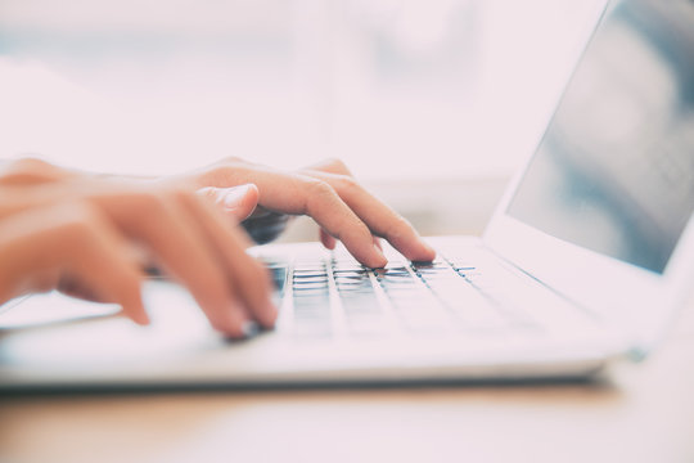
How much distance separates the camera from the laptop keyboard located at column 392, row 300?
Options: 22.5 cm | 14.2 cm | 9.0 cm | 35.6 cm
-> 22.5 cm
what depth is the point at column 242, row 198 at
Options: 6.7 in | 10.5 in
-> 10.5 in
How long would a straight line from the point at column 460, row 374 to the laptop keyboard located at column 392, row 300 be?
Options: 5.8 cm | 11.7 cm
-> 5.8 cm
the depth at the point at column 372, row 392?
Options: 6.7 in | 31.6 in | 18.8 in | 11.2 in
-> 6.7 in
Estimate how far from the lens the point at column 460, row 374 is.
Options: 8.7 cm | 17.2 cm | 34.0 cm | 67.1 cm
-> 17.2 cm
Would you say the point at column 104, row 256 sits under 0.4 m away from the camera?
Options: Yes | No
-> Yes
